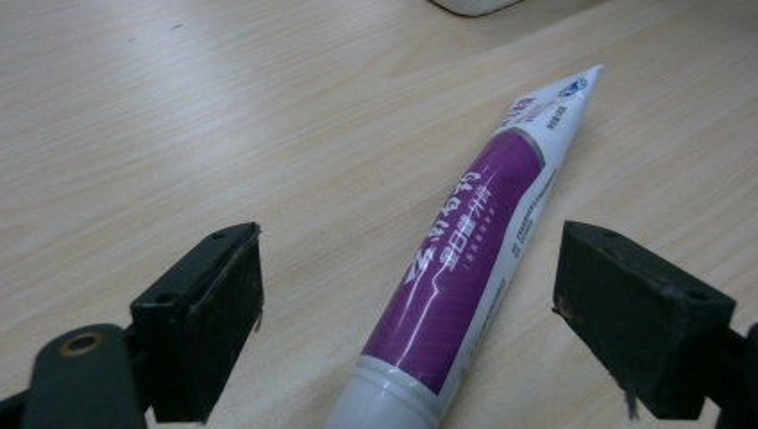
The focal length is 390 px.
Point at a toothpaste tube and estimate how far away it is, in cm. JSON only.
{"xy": [474, 242], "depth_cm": 12.6}
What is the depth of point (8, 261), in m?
0.163
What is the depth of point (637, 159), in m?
0.187
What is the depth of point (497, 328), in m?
0.137
